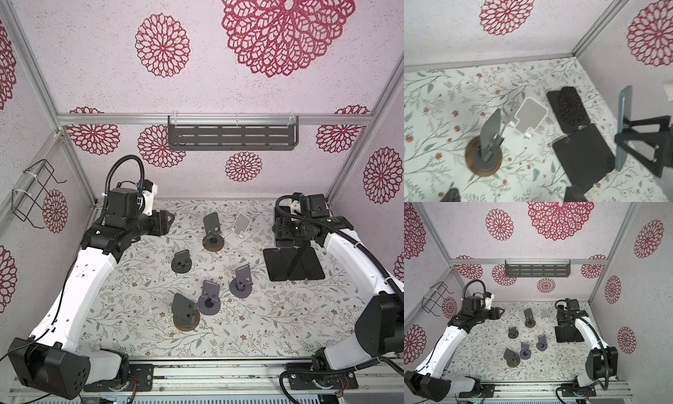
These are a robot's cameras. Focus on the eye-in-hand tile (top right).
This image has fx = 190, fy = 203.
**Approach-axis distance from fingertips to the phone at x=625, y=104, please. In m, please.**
About 0.237m.

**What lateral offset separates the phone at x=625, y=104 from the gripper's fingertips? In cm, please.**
Something like 21.0cm right.

